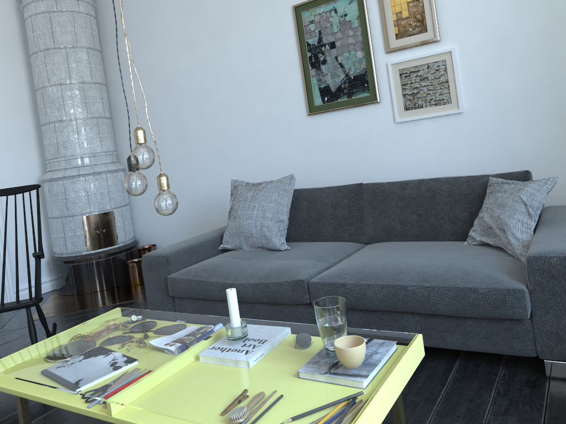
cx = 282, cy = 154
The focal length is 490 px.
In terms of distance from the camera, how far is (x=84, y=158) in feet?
14.0

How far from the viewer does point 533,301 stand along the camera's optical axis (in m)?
1.85

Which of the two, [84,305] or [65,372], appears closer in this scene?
[84,305]

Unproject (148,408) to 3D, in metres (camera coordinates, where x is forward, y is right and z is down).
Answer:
(9.08, -2.51, 4.76)

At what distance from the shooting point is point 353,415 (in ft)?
32.8

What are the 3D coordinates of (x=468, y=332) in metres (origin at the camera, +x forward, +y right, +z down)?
(1.99, 0.76, 0.73)

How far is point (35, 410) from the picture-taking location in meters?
2.19

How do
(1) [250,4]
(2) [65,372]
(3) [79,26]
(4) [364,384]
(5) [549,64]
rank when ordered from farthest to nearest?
1. (4) [364,384]
2. (2) [65,372]
3. (3) [79,26]
4. (1) [250,4]
5. (5) [549,64]

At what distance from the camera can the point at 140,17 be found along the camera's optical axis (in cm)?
442

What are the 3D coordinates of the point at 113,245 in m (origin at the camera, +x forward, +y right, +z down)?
(4.30, -1.50, 0.81)

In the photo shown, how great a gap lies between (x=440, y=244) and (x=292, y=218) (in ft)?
3.30

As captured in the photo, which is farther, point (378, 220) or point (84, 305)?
point (84, 305)

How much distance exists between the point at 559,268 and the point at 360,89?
6.11 ft

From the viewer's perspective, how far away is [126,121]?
464 cm

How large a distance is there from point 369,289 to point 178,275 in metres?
1.20

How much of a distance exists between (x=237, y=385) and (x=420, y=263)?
29.3 ft

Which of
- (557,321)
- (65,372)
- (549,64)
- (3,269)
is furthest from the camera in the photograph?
(65,372)

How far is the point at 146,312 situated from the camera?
10.6 metres

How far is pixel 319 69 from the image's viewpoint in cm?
351

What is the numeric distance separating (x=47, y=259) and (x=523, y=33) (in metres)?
4.28

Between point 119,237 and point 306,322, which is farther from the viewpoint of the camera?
point 119,237

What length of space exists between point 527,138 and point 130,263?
3.24m

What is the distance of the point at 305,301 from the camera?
2357 millimetres
